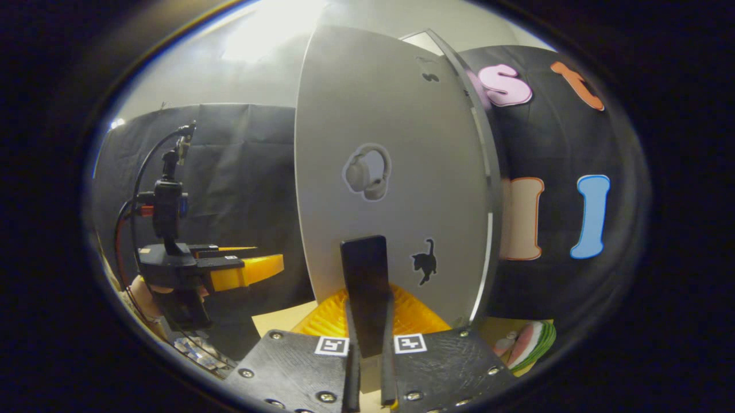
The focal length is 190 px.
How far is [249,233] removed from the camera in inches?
27.87

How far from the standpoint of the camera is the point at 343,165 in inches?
5.36

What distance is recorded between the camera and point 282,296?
72.7 centimetres

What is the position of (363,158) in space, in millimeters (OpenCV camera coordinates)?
(-5, -48, 140)

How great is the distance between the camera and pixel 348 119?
13.5 centimetres

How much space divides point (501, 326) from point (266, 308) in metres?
1.008

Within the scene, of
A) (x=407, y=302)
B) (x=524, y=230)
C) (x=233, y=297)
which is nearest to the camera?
(x=407, y=302)

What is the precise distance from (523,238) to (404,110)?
474 mm

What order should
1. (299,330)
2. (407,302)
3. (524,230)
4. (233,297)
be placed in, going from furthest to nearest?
(233,297)
(524,230)
(407,302)
(299,330)

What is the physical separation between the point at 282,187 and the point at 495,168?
84.0 cm

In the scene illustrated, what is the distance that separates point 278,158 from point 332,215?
851 mm

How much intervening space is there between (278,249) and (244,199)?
31.1 centimetres

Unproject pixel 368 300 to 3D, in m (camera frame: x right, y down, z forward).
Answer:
(0.000, 0.074, 0.119)

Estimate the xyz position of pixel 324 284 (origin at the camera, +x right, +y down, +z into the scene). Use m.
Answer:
(-0.035, 0.064, 0.129)

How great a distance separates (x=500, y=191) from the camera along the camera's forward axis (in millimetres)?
180

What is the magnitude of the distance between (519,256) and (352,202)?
20.06 inches

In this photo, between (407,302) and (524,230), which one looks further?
(524,230)

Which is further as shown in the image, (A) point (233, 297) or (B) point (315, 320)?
(A) point (233, 297)

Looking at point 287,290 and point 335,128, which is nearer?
point 335,128

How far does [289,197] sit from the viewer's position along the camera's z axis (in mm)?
805

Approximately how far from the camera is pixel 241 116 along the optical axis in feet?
2.367

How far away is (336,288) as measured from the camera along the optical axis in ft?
0.436

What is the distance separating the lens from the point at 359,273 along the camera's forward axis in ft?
0.394
